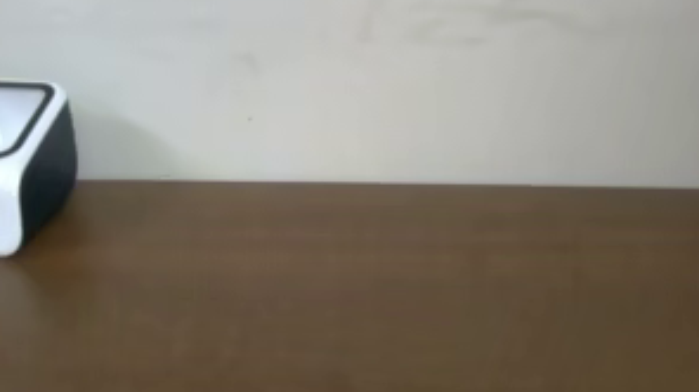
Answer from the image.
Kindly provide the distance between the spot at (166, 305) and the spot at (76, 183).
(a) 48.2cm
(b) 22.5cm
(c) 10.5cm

(b)

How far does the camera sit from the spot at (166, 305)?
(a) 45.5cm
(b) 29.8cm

(a)

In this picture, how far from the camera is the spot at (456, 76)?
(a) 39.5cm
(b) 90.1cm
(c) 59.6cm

(c)

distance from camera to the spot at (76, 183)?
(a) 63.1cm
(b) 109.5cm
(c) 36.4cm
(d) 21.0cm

(a)

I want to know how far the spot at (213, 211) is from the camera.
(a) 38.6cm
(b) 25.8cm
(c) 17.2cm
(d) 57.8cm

(d)

